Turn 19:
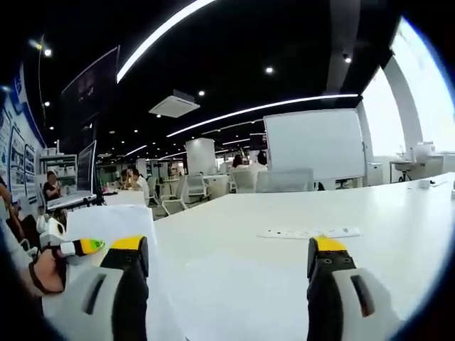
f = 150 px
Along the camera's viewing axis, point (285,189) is 40 inches out.
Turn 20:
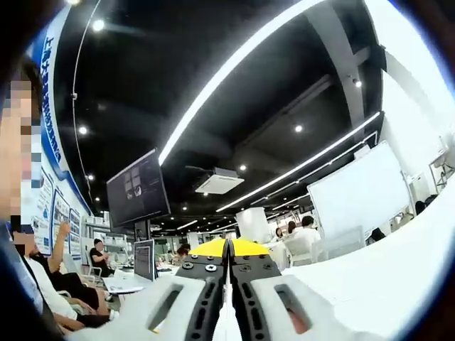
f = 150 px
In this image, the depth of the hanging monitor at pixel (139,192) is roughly 29 inches.
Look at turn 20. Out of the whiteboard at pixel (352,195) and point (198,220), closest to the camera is the whiteboard at pixel (352,195).
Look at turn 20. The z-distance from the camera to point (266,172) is 168 inches.
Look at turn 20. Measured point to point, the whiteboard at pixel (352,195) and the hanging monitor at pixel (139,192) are 59 inches apart.
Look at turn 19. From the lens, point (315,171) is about 42 inches away.
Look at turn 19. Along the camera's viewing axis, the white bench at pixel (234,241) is 15 inches out.
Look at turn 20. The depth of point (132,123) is 84 inches.
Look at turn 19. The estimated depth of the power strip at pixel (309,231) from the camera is 14 inches.
